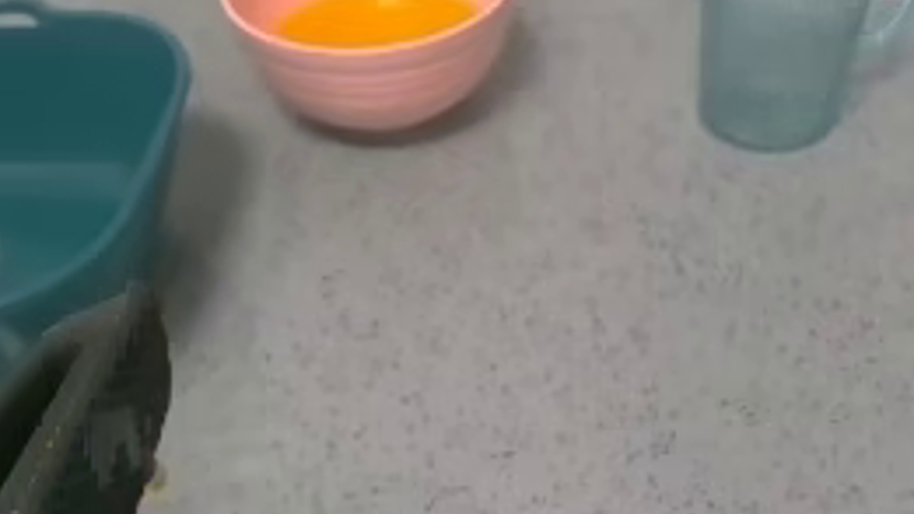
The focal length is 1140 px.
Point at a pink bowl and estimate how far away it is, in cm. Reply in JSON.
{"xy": [369, 89], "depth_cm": 53.7}
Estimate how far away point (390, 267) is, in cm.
52.7
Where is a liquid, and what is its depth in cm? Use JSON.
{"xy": [376, 15], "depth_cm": 62.0}
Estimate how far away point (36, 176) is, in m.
0.570
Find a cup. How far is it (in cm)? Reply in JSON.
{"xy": [807, 19], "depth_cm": 51.2}
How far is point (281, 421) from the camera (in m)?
0.468
